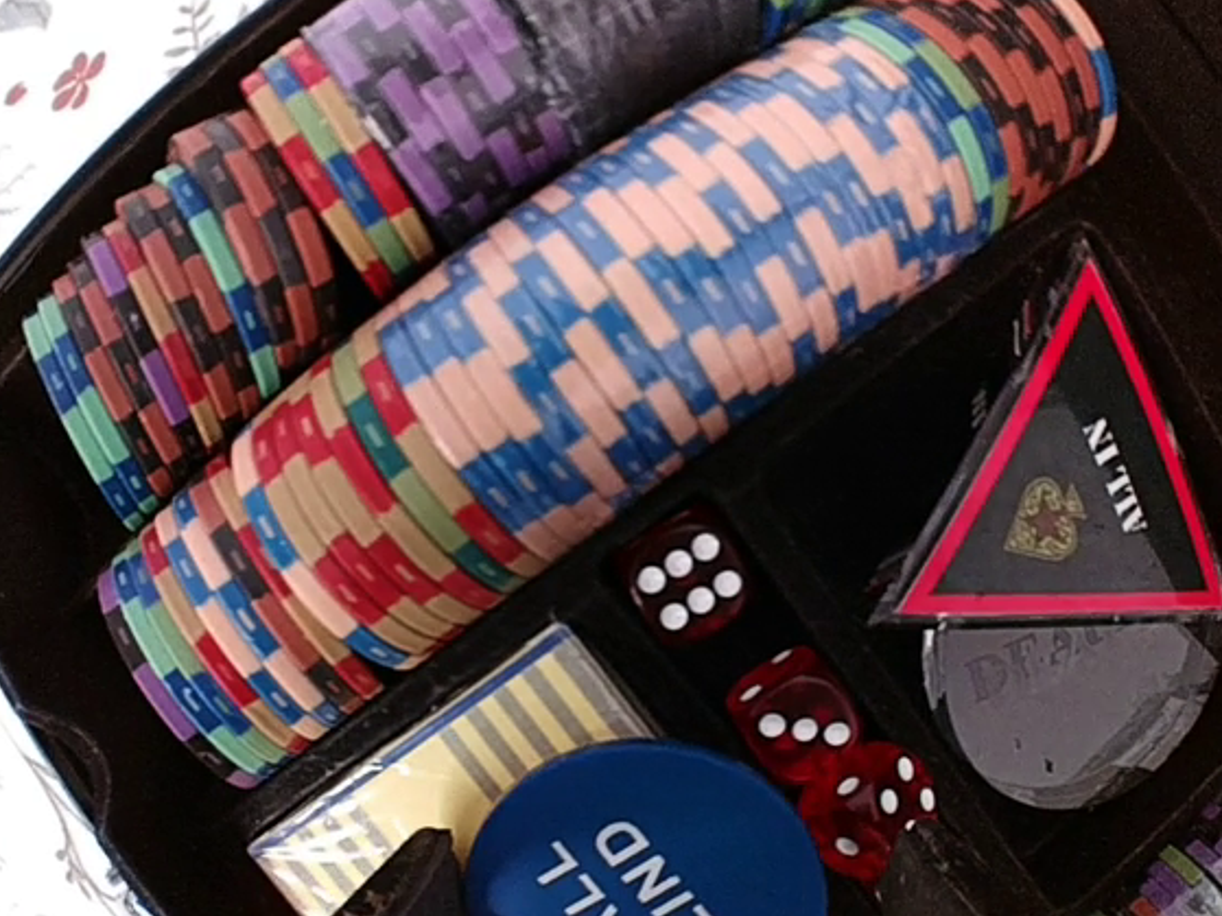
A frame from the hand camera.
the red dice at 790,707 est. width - 1.6cm
